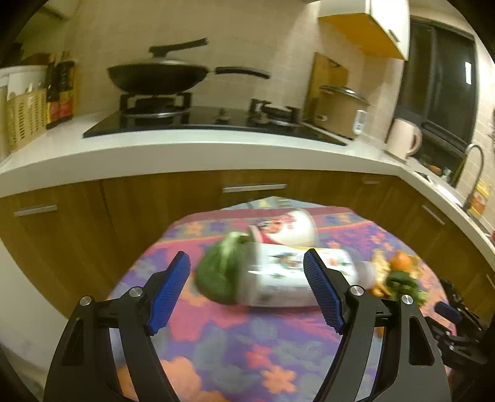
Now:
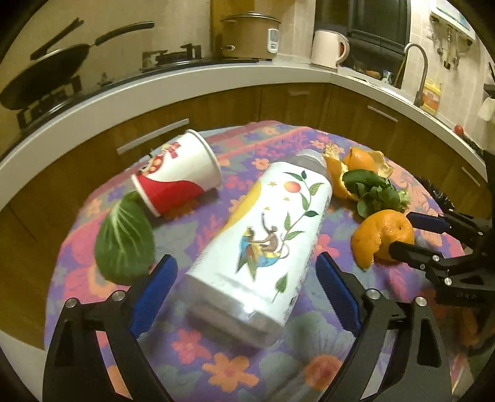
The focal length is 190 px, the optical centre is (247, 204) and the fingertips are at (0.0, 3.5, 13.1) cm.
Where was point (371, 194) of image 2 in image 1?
[401, 290]
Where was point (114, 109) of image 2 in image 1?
[234, 155]
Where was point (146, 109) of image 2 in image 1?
[258, 166]
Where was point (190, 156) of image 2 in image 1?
[301, 232]
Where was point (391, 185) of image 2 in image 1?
[417, 285]
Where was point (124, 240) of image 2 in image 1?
[228, 270]
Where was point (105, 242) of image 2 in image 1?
[208, 263]
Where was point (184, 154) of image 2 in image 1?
[297, 229]
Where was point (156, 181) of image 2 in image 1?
[273, 240]
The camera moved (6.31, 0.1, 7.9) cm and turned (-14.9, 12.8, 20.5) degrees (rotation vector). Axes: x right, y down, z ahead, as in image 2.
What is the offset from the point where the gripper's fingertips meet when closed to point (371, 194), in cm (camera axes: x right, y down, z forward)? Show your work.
Same point in image 1: (401, 290)
Lens distortion: too large to triangulate
Estimated depth ≈ 17.8 cm
Right of the camera ≈ 13.6 cm
Down from the camera ≈ -1.1 cm
From the fingertips = (right, down, depth) - fingertips = (13.6, -1.1, 17.8) - (0.0, 3.5, 13.1) = (13.6, -4.6, 4.7) cm
Would closing now pinch that exact spot? no
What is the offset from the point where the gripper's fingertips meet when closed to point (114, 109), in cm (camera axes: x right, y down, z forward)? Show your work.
Same point in image 1: (234, 155)
Lens distortion: too large to triangulate
Estimated depth ≈ 19.9 cm
Right of the camera ≈ -19.2 cm
Down from the camera ≈ -13.8 cm
From the fingertips = (right, down, depth) - fingertips = (-19.2, -13.8, 19.9) - (0.0, 3.5, 13.1) = (-19.2, -17.3, 6.8) cm
Would closing now pinch that exact spot? no
